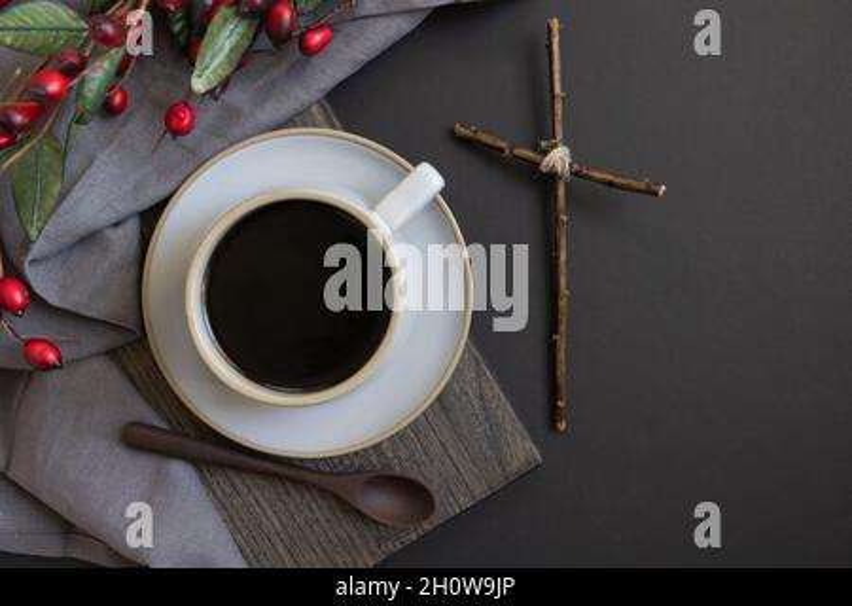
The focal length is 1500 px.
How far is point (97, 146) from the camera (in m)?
0.695
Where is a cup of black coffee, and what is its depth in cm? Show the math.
Location: (292, 290)
Endpoints: (213, 372), (432, 167)
Apparent size = √((432 − 213)² + (372 − 167)²) = 300 px
Real size ≈ 13.6 cm
Distance from the camera = focal length × real size ÷ apparent size = 1500 × 13.6 ÷ 300 = 68.0 cm
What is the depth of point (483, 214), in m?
0.741
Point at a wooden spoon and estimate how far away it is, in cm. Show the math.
Location: (347, 487)
Endpoints: (124, 430), (434, 510)
Apparent size = √((434 − 124)² + (510 − 430)²) = 320 px
Real size ≈ 15.3 cm
Distance from the camera = focal length × real size ÷ apparent size = 1500 × 15.3 ÷ 320 = 71.7 cm
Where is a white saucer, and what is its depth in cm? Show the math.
Location: (392, 372)
Endpoints: (237, 148), (362, 447)
Apparent size = √((362 − 237)² + (447 − 148)²) = 324 px
Real size ≈ 15.0 cm
Distance from the camera = focal length × real size ÷ apparent size = 1500 × 15.0 ÷ 324 = 69.4 cm
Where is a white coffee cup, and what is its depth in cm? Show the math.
Location: (355, 209)
Endpoints: (207, 364), (438, 173)
Apparent size = √((438 − 207)² + (364 − 173)²) = 300 px
Real size ≈ 13.1 cm
Distance from the camera = focal length × real size ÷ apparent size = 1500 × 13.1 ÷ 300 = 65.5 cm
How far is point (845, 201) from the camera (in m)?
0.761
